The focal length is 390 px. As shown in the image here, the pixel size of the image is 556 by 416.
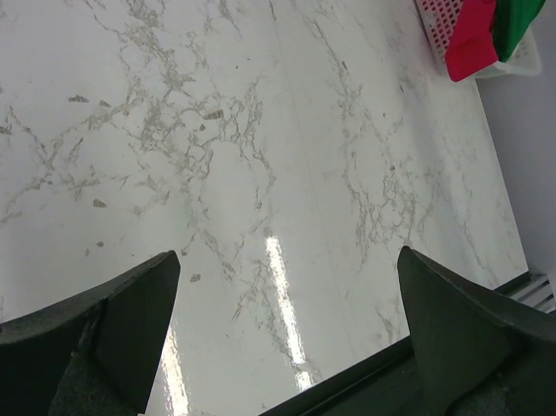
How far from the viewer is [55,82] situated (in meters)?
0.323

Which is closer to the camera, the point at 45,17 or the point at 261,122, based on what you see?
the point at 45,17

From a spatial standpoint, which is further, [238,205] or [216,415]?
[238,205]

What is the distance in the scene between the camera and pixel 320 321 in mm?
427

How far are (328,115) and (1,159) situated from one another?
0.355 metres

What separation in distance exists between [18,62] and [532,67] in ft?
2.789

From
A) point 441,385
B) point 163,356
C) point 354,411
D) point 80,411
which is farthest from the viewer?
point 354,411

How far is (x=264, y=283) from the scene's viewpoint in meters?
0.397

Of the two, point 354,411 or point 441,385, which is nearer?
point 441,385

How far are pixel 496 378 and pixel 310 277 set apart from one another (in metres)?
0.357

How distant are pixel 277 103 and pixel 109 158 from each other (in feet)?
0.676

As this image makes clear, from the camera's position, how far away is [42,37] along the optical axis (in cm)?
32.4

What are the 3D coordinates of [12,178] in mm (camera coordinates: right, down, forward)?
(-198, -22, 291)

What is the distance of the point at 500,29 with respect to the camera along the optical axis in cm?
63.0

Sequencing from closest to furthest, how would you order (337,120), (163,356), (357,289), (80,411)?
(80,411)
(163,356)
(357,289)
(337,120)

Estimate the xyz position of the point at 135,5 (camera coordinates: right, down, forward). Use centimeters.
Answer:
(-13.9, -19.9, 38.0)

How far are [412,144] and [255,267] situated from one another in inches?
13.82

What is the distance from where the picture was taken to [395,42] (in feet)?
2.090

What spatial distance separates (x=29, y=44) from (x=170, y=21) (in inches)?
5.35

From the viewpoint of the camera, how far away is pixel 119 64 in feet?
1.171

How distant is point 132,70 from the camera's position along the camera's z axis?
1.192 feet

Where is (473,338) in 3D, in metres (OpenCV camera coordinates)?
(0.045, 0.030, 0.086)

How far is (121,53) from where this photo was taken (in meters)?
0.361
